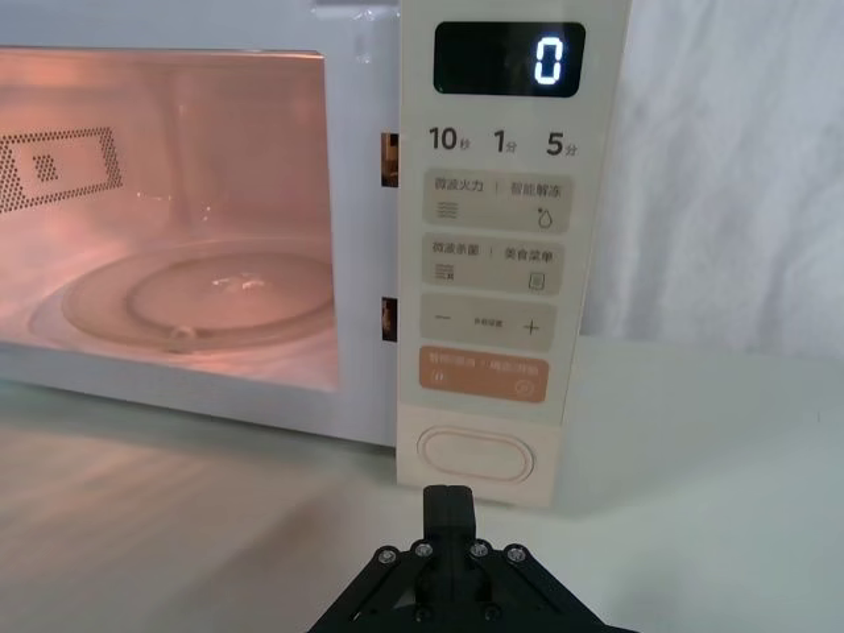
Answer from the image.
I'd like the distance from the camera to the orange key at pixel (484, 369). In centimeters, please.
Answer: 23.5 cm
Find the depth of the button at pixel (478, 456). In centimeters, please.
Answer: 25.7 cm
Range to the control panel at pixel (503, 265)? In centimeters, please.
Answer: 21.4 cm
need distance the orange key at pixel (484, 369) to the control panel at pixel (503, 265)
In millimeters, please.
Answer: 50 mm
